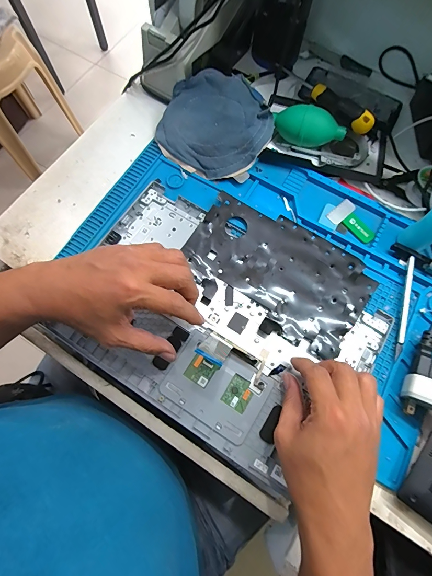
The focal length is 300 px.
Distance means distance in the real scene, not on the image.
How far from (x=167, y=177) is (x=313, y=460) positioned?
0.379 metres

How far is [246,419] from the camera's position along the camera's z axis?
334 millimetres

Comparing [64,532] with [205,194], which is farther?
[205,194]

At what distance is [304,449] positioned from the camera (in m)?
0.251

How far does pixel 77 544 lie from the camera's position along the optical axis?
0.707 feet

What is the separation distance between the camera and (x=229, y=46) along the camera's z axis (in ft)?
1.563

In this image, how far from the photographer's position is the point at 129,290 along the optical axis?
10.30 inches

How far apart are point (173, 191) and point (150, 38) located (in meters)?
0.202

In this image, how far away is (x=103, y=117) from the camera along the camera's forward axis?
464 millimetres

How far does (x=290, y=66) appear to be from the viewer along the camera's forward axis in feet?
1.639

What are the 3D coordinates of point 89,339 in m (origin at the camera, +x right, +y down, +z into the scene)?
(-0.149, 0.060, 0.354)

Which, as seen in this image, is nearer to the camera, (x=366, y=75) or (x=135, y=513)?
(x=135, y=513)

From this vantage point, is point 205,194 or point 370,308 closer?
point 370,308

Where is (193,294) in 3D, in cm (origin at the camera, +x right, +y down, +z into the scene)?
(-2.3, 0.6, 31.9)

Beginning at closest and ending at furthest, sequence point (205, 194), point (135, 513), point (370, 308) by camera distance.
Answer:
point (135, 513) → point (370, 308) → point (205, 194)

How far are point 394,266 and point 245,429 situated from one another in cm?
28.1

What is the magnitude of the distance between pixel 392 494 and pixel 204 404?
21.8 centimetres

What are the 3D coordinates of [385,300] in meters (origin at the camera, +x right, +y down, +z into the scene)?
(0.217, 0.016, 0.387)

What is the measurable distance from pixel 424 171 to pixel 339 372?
31.1 cm

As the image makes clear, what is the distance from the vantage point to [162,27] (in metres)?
0.437

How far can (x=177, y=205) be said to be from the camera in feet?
1.358

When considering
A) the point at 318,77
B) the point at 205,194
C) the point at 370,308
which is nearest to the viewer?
the point at 370,308

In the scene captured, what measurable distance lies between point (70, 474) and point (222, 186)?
14.68 inches
